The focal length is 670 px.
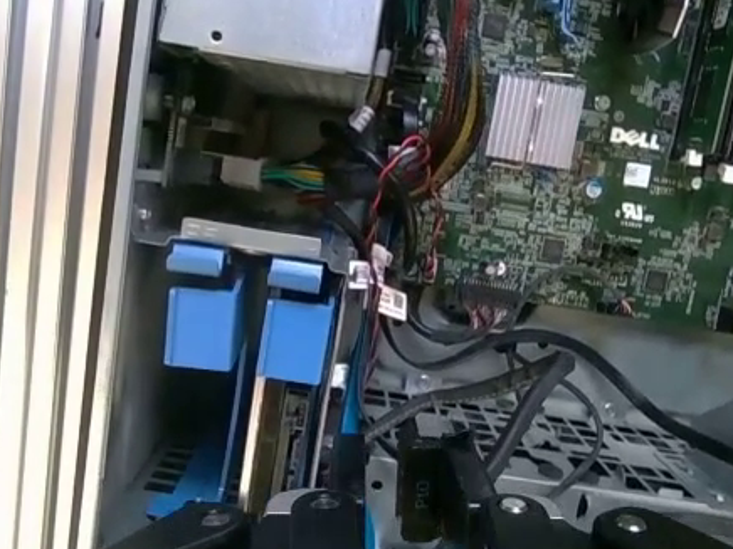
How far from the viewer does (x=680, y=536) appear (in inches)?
4.16

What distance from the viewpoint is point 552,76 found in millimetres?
332

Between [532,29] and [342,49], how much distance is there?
176mm

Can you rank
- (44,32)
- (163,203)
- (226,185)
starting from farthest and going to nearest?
(44,32), (226,185), (163,203)

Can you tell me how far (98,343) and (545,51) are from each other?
9.98 inches

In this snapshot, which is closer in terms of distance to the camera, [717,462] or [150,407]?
[150,407]

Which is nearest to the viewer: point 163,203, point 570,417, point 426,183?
point 163,203

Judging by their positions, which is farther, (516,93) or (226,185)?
(516,93)

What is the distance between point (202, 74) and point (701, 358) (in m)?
0.311

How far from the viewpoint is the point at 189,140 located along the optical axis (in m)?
0.222

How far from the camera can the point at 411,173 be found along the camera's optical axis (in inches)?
10.85

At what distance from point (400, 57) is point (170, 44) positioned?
16.3cm

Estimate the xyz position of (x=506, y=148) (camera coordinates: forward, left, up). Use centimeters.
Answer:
(33.5, -7.0, 6.3)

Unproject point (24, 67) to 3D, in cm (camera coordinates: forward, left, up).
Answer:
(33.3, 17.6, 10.7)

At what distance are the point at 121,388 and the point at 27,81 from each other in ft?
0.652

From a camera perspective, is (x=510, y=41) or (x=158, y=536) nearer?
(x=158, y=536)

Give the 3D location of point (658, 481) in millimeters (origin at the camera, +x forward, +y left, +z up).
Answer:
(306, -132, -94)

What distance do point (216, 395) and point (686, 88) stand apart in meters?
0.292

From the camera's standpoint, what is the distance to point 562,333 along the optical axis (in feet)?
1.212

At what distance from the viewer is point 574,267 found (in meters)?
0.348

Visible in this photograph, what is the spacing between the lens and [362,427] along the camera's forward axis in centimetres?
28.1

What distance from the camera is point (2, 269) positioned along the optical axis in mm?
348

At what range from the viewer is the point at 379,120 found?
1.057ft
